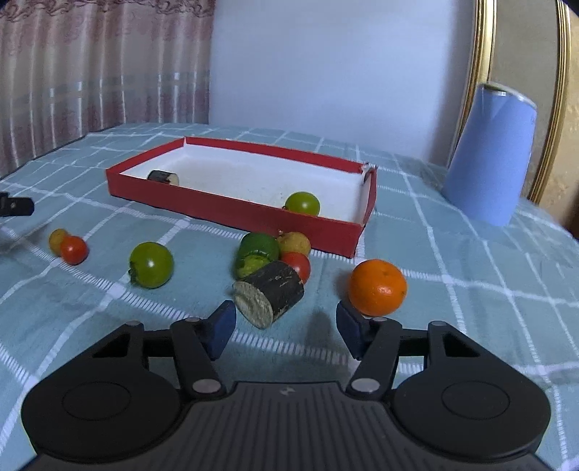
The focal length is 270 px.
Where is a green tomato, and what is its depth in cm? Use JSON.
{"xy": [302, 204], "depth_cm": 25.4}
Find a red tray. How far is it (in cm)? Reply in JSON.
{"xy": [232, 210], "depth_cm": 24.4}
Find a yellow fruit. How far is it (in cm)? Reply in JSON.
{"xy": [295, 244], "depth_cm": 21.0}
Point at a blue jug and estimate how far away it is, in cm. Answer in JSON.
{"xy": [489, 156], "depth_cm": 31.6}
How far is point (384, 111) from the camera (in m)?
0.924
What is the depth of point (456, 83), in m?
0.731
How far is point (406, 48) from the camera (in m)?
0.754
